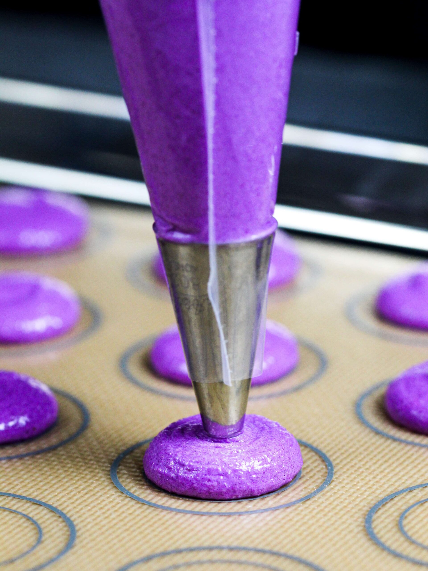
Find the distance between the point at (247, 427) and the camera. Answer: 13.8 inches.
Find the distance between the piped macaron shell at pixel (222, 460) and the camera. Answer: 13.2 inches.
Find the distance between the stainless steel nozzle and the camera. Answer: 12.8 inches.
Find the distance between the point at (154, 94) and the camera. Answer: 12.0 inches.
